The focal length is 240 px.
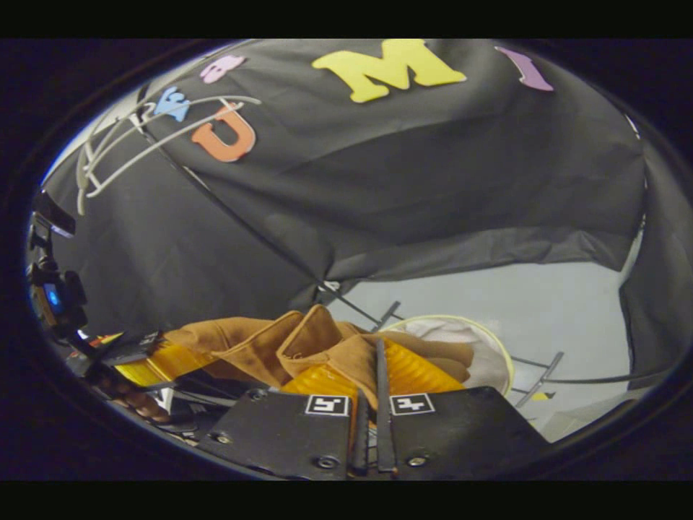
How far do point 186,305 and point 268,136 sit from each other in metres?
0.99

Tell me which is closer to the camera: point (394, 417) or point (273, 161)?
point (394, 417)

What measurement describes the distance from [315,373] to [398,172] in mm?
971

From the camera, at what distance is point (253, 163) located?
834 mm

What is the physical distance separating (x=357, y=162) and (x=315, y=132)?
0.734ft

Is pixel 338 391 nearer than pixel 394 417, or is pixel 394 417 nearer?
pixel 394 417

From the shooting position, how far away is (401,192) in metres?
1.00

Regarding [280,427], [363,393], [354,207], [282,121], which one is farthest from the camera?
[354,207]

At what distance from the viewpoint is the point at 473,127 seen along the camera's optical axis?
615 mm

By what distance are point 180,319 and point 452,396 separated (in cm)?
139.3

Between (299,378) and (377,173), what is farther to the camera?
(377,173)

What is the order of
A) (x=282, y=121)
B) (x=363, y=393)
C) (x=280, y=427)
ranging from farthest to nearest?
(x=282, y=121)
(x=363, y=393)
(x=280, y=427)

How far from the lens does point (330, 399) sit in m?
0.07

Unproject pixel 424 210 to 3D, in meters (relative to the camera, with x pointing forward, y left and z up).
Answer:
(1.055, -0.360, 0.271)

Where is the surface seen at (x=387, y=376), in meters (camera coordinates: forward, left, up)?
(0.094, -0.018, -0.059)

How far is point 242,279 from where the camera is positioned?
111.5 cm

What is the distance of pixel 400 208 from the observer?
1076 mm

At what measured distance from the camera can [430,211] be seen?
1046 mm

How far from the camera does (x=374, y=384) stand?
91 millimetres

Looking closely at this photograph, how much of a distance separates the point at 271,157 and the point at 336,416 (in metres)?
0.97

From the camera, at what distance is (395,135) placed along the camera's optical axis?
760 millimetres

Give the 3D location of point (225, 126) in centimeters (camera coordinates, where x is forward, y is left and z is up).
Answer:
(67.0, 45.5, 57.7)

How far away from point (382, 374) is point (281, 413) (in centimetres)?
5.0
